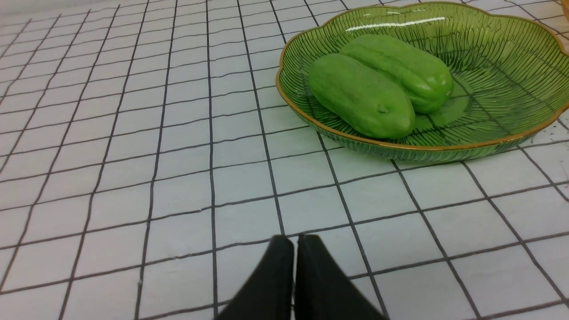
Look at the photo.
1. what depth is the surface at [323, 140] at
Looks like 34.6 cm.
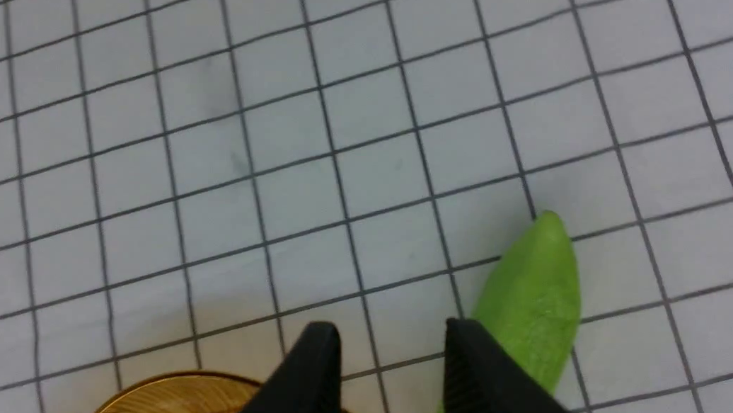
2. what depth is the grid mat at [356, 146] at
Looks like 35.5 cm.
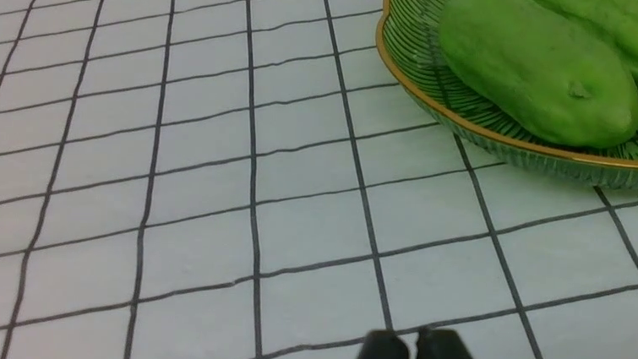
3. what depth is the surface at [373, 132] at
Looks like 36.4 cm.
